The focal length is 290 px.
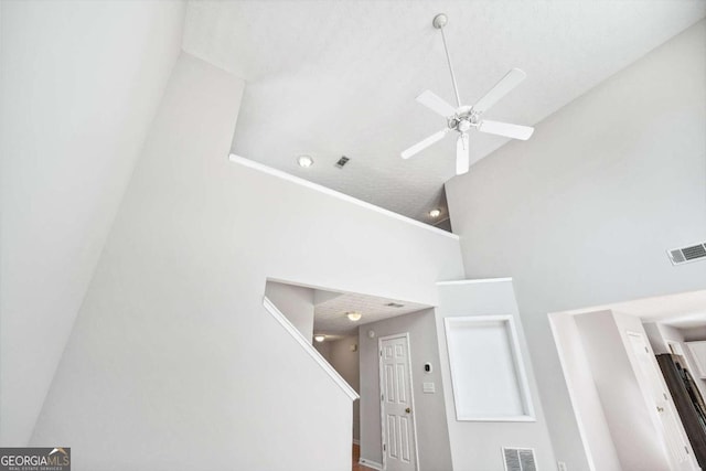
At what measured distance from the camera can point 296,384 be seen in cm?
270

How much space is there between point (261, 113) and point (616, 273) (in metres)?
5.10

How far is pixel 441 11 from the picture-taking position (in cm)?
316

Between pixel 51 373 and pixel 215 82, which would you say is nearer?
pixel 51 373

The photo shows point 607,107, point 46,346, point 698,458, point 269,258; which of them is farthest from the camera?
point 698,458

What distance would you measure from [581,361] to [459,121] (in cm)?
429

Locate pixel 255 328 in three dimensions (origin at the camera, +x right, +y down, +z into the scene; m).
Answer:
(-0.90, 0.86, 2.72)

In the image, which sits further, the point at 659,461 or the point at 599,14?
the point at 659,461

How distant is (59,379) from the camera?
1.91 metres

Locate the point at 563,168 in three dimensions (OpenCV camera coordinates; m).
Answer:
(3.01, -0.97, 4.21)

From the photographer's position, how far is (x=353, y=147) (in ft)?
16.6

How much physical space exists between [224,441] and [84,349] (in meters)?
1.21

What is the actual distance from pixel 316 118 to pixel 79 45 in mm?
3448

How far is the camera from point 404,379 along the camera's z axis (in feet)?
15.8

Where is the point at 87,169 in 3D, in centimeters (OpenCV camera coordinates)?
(-151, -38, 167)

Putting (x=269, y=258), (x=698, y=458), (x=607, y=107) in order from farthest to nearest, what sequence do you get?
(x=698, y=458), (x=607, y=107), (x=269, y=258)

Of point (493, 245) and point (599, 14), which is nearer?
point (599, 14)

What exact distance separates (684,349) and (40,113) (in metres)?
9.86

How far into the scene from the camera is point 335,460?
8.50ft

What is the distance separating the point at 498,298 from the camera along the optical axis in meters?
4.38

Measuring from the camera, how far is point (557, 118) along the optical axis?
4.40m

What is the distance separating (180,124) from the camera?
3082mm

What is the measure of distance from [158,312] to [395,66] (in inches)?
148
